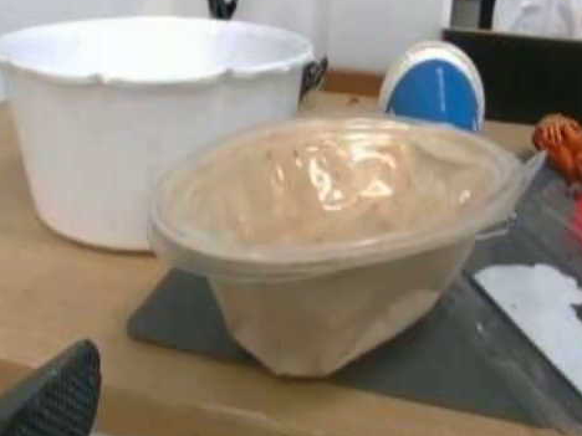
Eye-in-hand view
1. What depth would a depth sensor at the camera report for point column 407, row 189?
37.2 centimetres
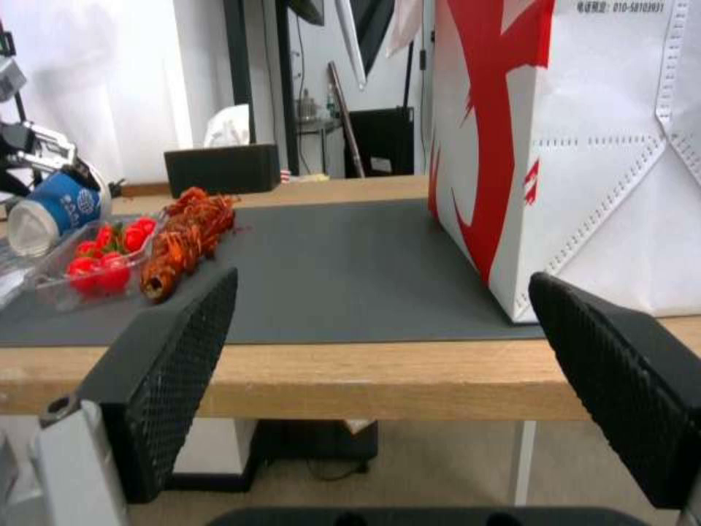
2. What depth would a depth sensor at the camera report for point column 282, row 194?
75.3 centimetres
